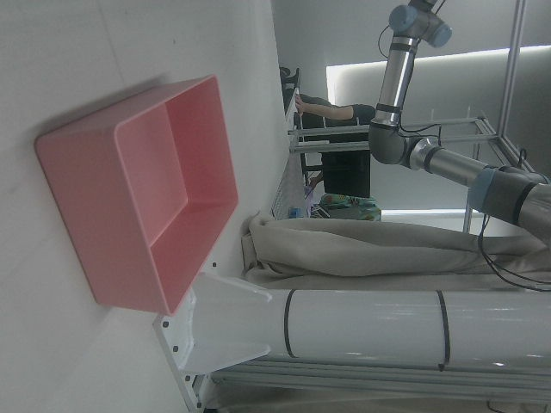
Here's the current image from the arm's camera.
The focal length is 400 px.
What's the distance to point <9, 104> from the camera position?
A: 15.0 inches
B: 9.3 inches
C: 5.8 inches

A: 15.0 inches

What's the depth to point <120, 51>?
A: 10.2 inches
B: 48.4 inches
C: 22.2 inches

C: 22.2 inches

I want to know how far point <114, 60> is from the camera.
A: 31.4 inches
B: 21.6 inches

B: 21.6 inches

